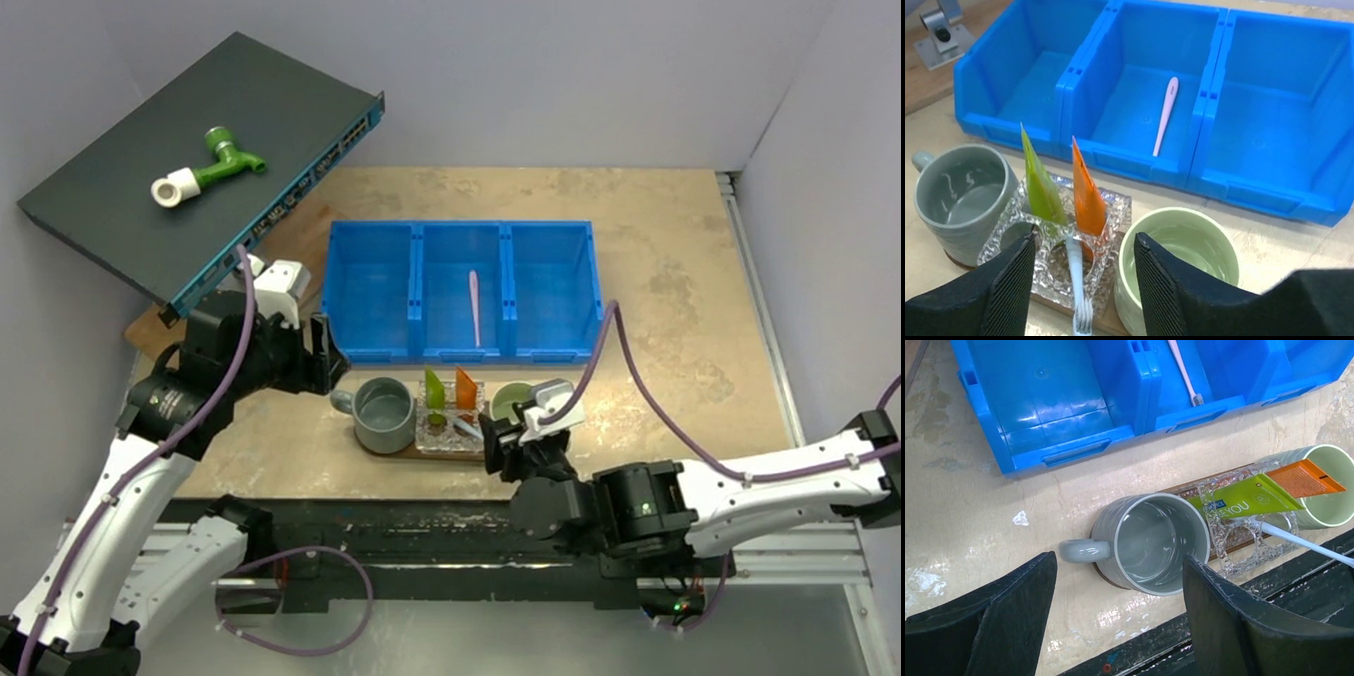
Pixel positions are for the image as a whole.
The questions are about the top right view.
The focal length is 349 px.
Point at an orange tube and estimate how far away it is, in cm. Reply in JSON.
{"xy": [1089, 194], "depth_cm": 24.5}
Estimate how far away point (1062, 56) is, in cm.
60.1
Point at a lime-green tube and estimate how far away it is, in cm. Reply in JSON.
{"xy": [1040, 185], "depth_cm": 27.1}
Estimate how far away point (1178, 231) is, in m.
0.304
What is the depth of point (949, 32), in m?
0.587
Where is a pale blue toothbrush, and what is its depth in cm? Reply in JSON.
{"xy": [1076, 276], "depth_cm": 25.6}
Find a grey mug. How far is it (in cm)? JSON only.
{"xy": [961, 194], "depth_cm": 39.1}
